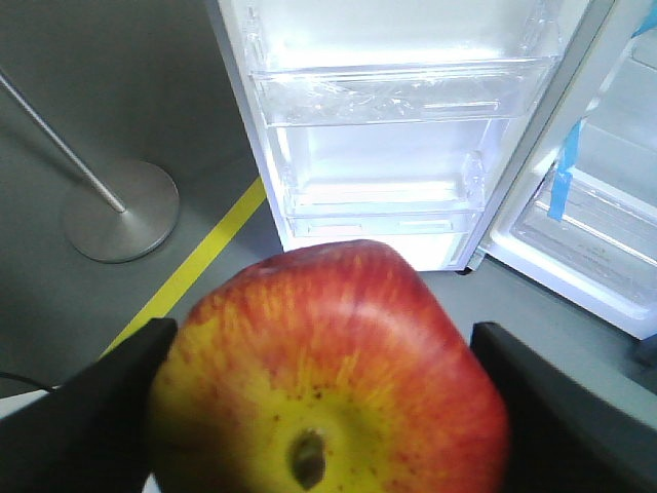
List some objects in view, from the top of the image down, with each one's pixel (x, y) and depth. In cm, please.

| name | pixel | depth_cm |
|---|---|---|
| white open refrigerator | [450, 135] | 66.6 |
| metal stanchion post | [124, 216] | 124.3 |

